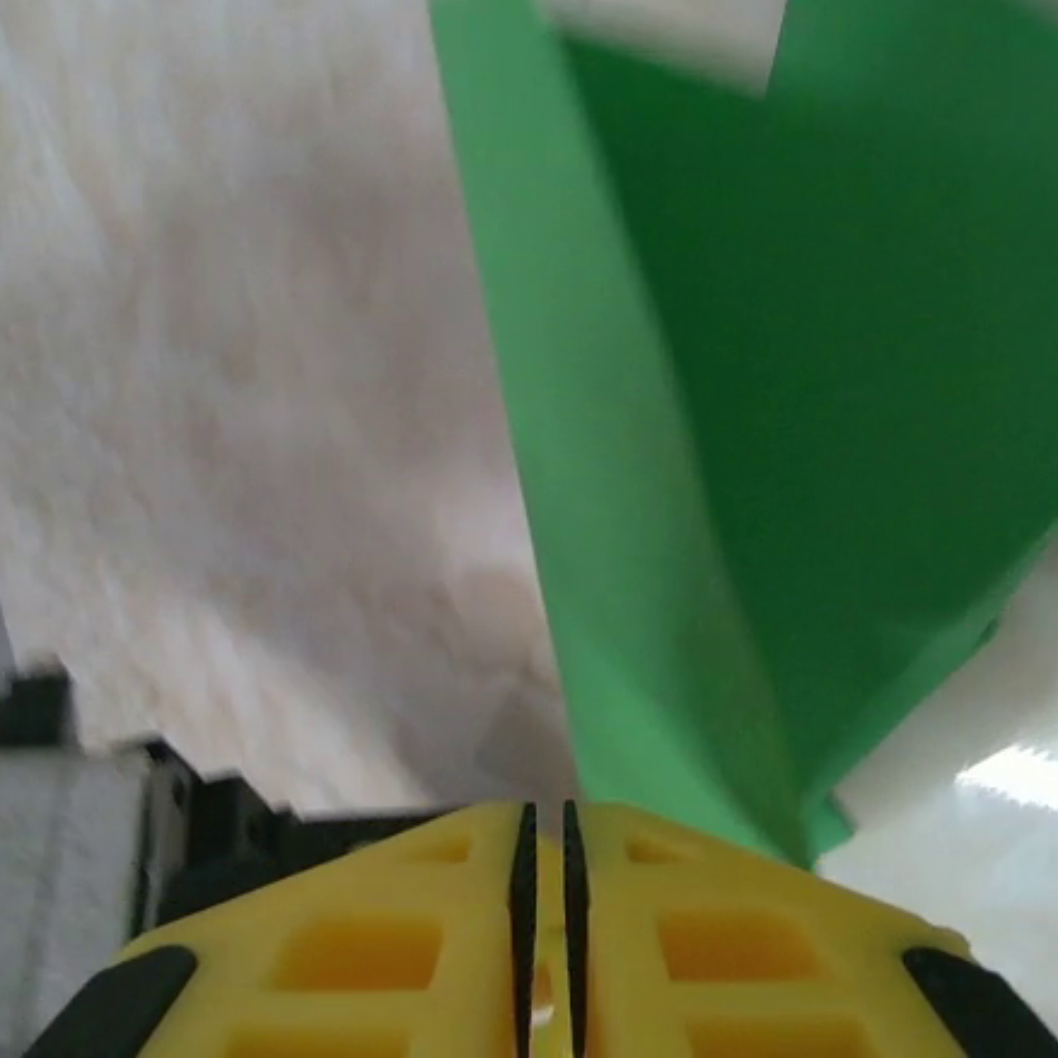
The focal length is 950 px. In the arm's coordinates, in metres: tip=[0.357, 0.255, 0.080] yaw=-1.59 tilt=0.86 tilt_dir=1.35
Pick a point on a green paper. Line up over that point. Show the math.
Green paper: at (832, 327)
Where the gripper would land: (870, 660)
Error right in the picture ~ -0.010 m
Error up in the picture ~ 0.045 m
Picture right, in the arm's axes = (cos(yaw), sin(yaw)) = (cos(-1.59), sin(-1.59)) = (-0.019, -1.000)
Picture up, in the arm's axes = (-sin(yaw), cos(yaw)) = (1.000, -0.019)
Move = error right * picture right + error up * picture up = -0.010 * (-0.019, -1.000) + 0.045 * (1.000, -0.019) = (0.045, 0.009) m
Target = tip + move = (0.357, 0.255) + (0.045, 0.009) = (0.402, 0.264) m
Length of the move = sqrt(0.045**2 + 0.009**2) = 0.046 m
Lined up before the move (within 0.02 m)? 0.046 >= 0.02, so no
